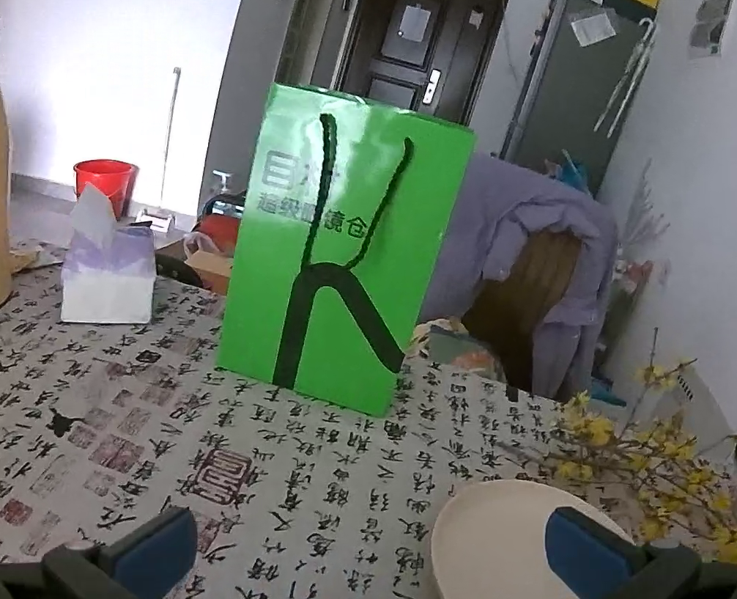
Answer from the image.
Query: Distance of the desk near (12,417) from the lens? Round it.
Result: That's 39 centimeters.
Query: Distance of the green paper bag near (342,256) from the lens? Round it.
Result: That's 49 centimeters.
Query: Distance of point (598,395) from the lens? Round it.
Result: That's 182 centimeters.
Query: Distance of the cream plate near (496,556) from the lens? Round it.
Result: That's 40 centimeters.
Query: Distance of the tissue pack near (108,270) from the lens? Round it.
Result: That's 54 centimeters.
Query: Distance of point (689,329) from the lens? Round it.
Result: That's 155 centimeters.
